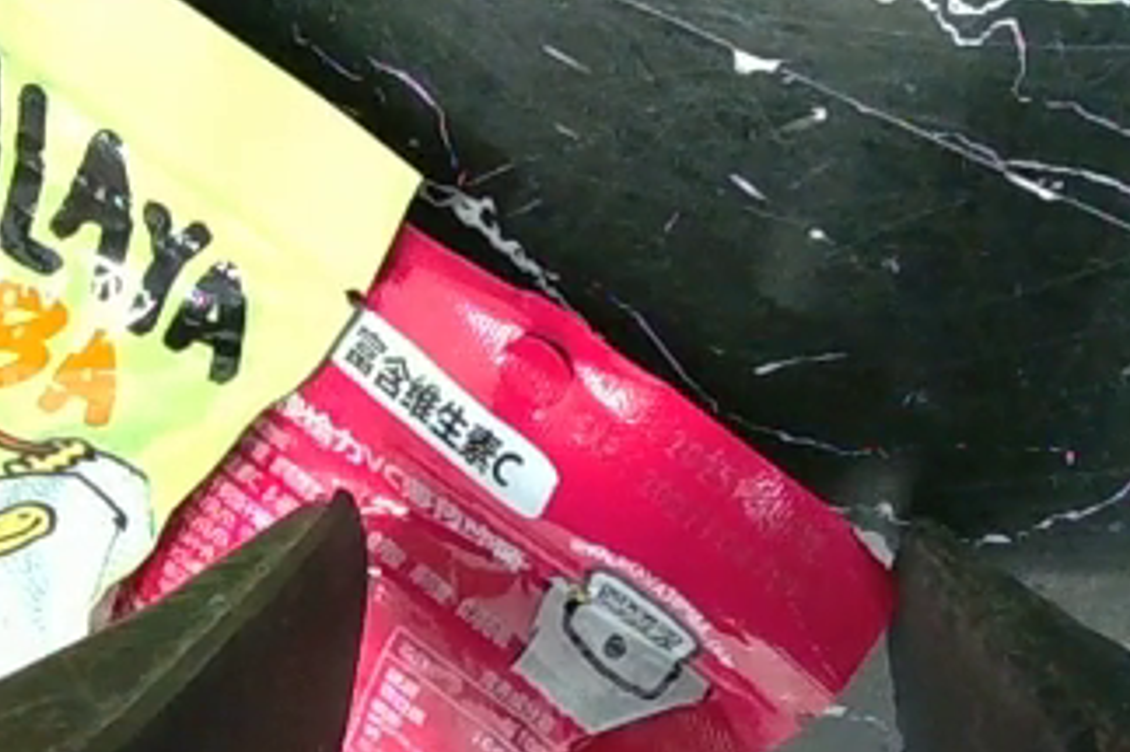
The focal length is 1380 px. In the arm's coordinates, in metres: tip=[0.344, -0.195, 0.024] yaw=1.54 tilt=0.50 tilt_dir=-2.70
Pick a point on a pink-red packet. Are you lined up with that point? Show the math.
Pink-red packet: pixel (610, 610)
Where the gripper would land: (618, 550)
Gap right in the picture: about 0.000 m
Gap up in the picture: about -0.004 m
Picture right, in the arm's axes = (cos(yaw), sin(yaw)) = (cos(1.54), sin(1.54)) = (0.031, 1.000)
Picture up, in the arm's axes = (-sin(yaw), cos(yaw)) = (-1.000, 0.031)
Move = gap right * picture right + gap up * picture up = 0.000 * (0.031, 1.000) + (-0.004) * (-1.000, 0.031) = (0.004, 0.000) m
New position = tip + move = (0.344, -0.195) + (0.004, 0.000) = (0.348, -0.195) m
Distance to move = sqrt(0.004^2 + 0.000^2) = 0.004 m
Lined up (within 0.02 m)? 0.004 < 0.02, so yes
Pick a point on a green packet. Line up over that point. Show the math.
Green packet: pixel (19, 236)
Where the gripper would land: (618, 550)
Gap right in the picture: about -0.063 m
Gap up in the picture: about 0.033 m
Picture right, in the arm's axes = (cos(yaw), sin(yaw)) = (cos(1.54), sin(1.54)) = (0.031, 1.000)
Picture up, in the arm's axes = (-sin(yaw), cos(yaw)) = (-1.000, 0.031)
Move = gap right * picture right + gap up * picture up = -0.063 * (0.031, 1.000) + 0.033 * (-1.000, 0.031) = (-0.035, -0.062) m
New position = tip + move = (0.344, -0.195) + (-0.035, -0.062) = (0.309, -0.257) m
Distance to move = sqrt((-0.035)^2 + (-0.062)^2) = 0.071 m
Lined up to begin with (within 0.02 m)? 0.071 >= 0.02, so no
